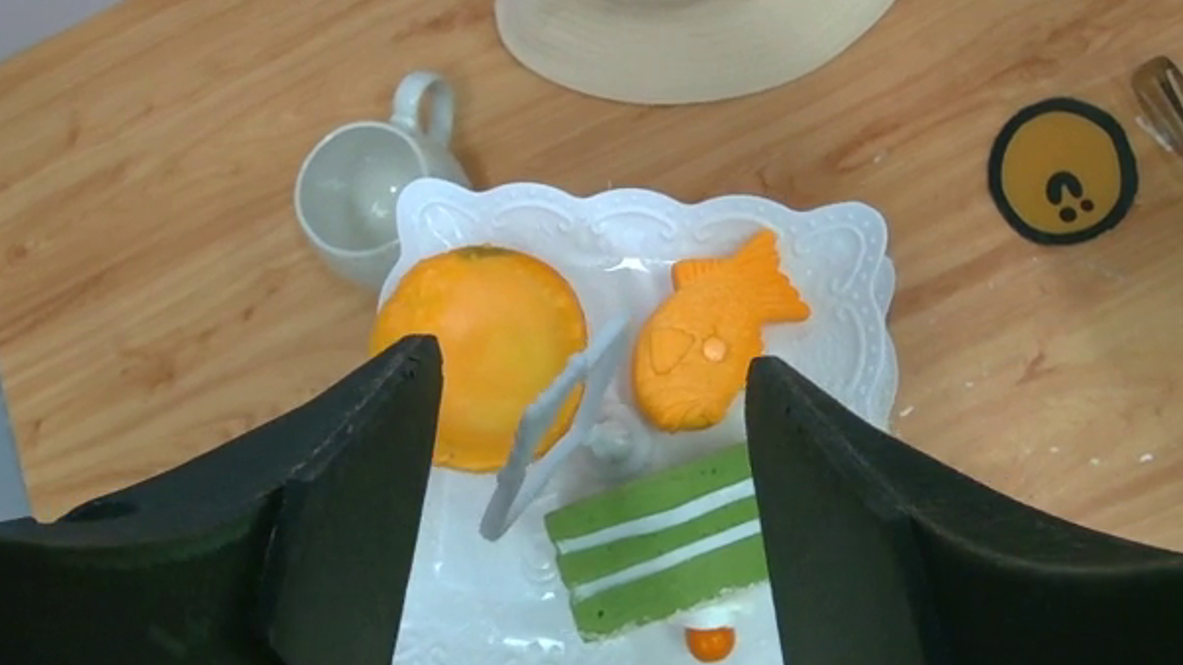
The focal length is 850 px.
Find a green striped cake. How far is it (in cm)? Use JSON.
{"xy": [658, 540], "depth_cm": 21.7}
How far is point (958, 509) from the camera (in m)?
0.08
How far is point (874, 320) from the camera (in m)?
0.24
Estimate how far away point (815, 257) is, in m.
0.25
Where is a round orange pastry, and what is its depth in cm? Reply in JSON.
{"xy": [485, 297], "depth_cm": 22.4}
